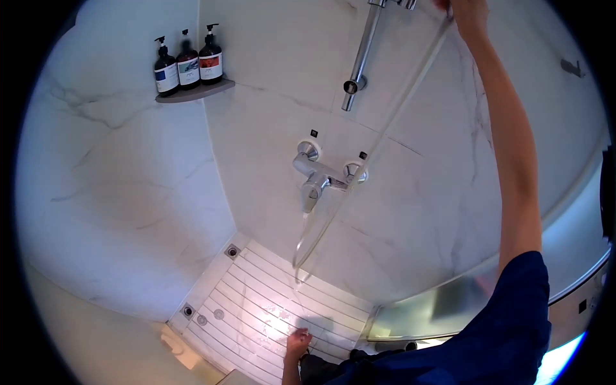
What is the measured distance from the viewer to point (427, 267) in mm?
655

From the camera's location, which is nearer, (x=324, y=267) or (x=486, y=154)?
(x=486, y=154)

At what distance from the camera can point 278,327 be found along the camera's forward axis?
1.087m

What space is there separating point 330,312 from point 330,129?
3.822 feet

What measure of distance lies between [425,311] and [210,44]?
139.9 cm

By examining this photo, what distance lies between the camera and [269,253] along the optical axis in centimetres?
138.7

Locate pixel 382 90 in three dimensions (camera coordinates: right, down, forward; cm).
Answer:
(14.7, -20.4, 33.6)

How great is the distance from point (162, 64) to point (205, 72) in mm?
172

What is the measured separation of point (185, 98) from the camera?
0.499 meters

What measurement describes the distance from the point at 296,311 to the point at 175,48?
147.5 centimetres

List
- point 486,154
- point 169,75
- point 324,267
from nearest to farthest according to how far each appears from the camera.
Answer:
1. point 486,154
2. point 169,75
3. point 324,267

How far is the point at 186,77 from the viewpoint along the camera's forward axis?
428 millimetres

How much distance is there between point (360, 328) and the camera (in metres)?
1.080

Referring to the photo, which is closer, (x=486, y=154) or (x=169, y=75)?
(x=486, y=154)

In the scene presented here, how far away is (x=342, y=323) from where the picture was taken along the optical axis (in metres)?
1.085

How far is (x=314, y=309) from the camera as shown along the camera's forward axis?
115.1cm

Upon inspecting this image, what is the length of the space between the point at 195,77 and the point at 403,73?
0.555 metres

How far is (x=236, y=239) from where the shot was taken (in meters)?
1.429

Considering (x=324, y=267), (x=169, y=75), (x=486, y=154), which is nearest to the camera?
(x=486, y=154)

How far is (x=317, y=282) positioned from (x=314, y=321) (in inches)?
11.49

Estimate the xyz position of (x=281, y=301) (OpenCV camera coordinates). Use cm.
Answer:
(-18.4, 73.1, 116.6)

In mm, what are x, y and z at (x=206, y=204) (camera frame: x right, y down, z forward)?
(-536, 59, 935)

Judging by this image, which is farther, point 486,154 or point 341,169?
point 341,169
